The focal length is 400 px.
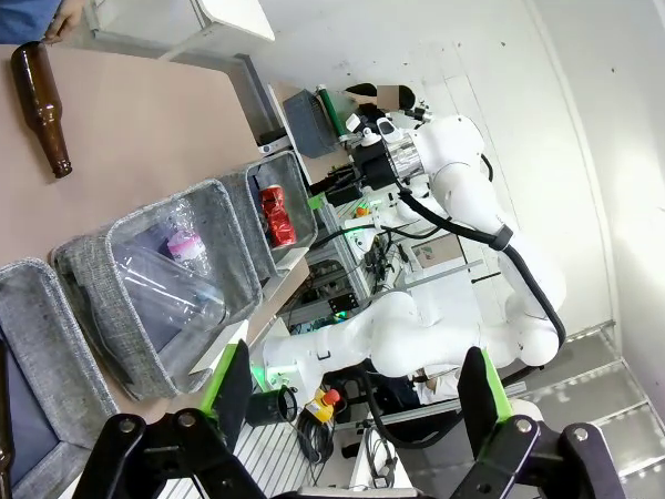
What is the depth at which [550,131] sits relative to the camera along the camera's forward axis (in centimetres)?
270.9

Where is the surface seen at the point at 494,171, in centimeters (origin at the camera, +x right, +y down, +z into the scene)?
(126.3, -61.2, 292.3)

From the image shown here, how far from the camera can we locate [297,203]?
3.213 ft

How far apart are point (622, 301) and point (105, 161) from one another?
3.558 meters

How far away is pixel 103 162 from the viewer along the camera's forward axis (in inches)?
20.70

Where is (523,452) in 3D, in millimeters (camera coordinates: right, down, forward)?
(47, 49, 82)

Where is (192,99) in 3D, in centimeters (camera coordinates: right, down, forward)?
(-30.8, -33.2, 80.8)

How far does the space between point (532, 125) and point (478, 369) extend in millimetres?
3167

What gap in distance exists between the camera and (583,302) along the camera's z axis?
3057 millimetres

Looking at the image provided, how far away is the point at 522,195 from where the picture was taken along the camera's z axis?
2926 mm

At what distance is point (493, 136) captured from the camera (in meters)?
2.844

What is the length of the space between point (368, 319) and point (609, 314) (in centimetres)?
324.8

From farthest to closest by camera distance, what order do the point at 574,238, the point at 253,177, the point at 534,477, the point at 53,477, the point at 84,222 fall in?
the point at 574,238
the point at 253,177
the point at 84,222
the point at 53,477
the point at 534,477

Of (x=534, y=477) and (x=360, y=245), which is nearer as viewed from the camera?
(x=534, y=477)

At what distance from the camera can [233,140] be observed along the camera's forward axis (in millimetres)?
929

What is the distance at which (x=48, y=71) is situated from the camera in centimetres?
40.0

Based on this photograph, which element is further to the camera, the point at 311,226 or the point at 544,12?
the point at 544,12

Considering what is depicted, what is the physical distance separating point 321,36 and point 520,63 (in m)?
1.544

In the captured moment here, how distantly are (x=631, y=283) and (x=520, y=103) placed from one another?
5.390 ft

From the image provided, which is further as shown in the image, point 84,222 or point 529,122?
point 529,122

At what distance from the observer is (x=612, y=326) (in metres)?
3.016

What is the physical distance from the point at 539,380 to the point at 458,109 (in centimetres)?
233.5

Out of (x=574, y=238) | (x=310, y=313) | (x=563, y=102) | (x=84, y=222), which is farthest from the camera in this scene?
(x=574, y=238)
